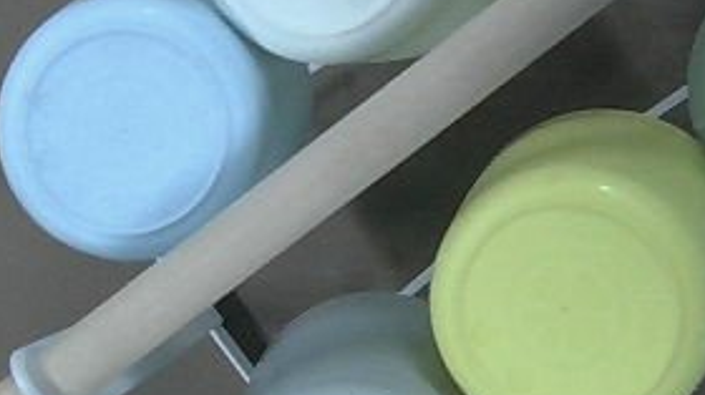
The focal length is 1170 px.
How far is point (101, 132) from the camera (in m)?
0.25
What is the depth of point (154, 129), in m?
0.25
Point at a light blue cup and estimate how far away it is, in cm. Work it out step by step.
Pixel: (144, 114)
Edges: (24, 203), (235, 32)
Size in pixels = √((235 - 24)² + (203 - 32)²) = 272 px
Physical size ≈ 5.8 cm
Distance from the camera = focal length × physical size / size in pixels = 1170 × 5.8 / 272 = 24.9 cm
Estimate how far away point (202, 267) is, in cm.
22.8
